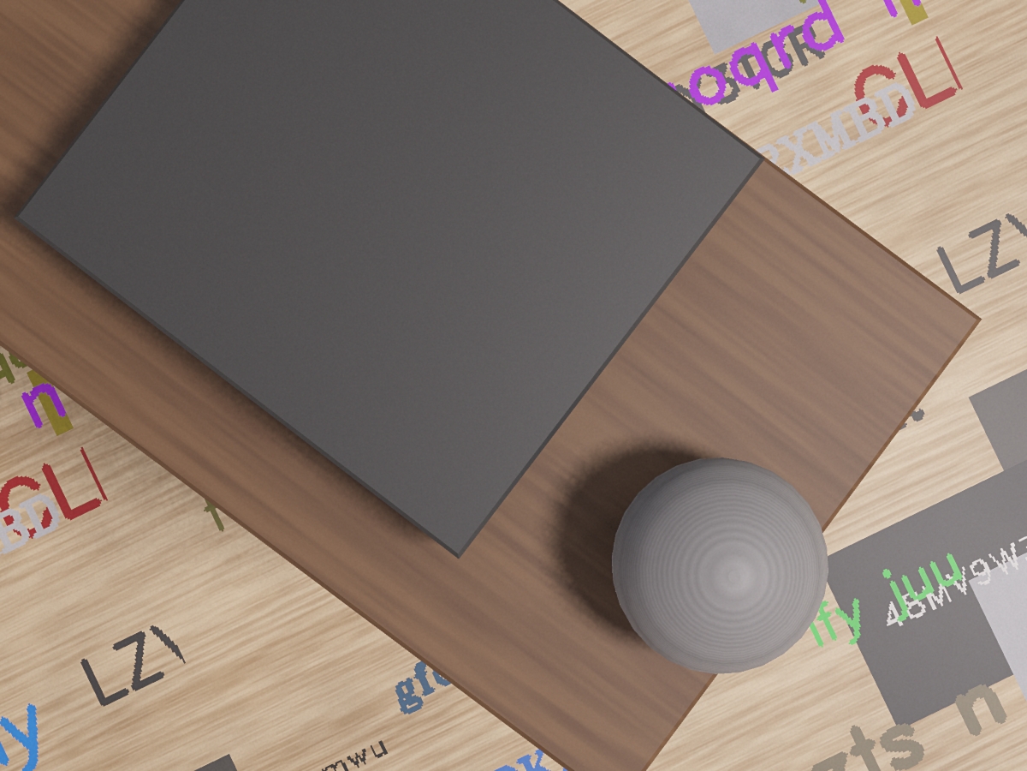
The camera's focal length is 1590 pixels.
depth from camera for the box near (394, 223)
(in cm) About 29.1 cm.
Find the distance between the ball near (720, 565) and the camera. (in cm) About 27.6 cm.
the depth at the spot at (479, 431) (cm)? About 29.0 cm.
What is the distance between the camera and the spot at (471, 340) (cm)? About 29.0 cm.
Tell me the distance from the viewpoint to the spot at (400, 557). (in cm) About 31.6 cm.
